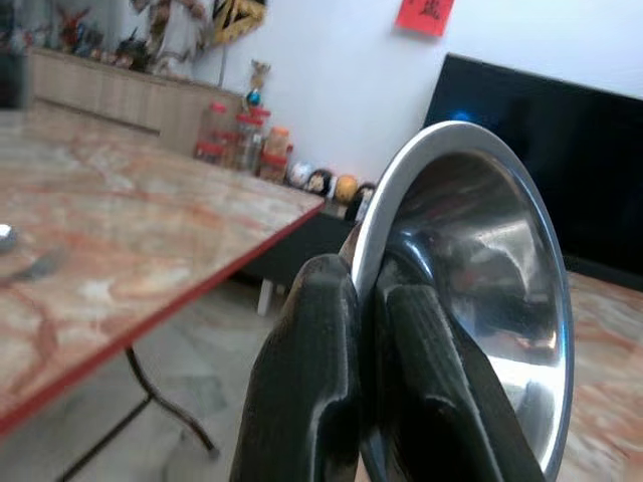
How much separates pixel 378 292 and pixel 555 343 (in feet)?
0.410

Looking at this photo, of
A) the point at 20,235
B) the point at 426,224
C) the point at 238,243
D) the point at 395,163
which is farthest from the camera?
the point at 238,243

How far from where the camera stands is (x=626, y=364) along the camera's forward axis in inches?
19.95

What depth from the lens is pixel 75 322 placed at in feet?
1.075

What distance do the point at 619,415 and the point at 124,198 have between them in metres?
0.701

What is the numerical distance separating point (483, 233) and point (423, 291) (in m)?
0.105

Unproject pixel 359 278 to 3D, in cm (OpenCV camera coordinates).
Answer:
(0.7, 0.7, 8.3)

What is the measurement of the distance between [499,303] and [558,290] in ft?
0.076

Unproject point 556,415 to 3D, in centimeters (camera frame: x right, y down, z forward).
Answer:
(9.0, 6.7, 15.6)

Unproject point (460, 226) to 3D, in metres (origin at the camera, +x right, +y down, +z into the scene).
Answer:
(0.056, -0.007, 0.165)

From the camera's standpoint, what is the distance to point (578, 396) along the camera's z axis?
402 mm

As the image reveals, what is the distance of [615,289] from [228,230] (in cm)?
79.9

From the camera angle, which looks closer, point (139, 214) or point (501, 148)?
point (501, 148)

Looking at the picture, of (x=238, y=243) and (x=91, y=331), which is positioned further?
(x=238, y=243)

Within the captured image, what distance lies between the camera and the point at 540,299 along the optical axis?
16.9 cm

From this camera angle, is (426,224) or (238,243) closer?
(426,224)

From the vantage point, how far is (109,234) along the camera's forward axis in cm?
50.2

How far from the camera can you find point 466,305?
0.570 feet

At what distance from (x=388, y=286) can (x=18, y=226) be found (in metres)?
0.529

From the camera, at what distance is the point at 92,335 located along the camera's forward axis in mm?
318

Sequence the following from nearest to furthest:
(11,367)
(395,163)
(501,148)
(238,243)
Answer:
1. (395,163)
2. (501,148)
3. (11,367)
4. (238,243)

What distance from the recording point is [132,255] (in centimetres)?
46.5

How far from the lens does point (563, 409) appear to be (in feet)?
0.515
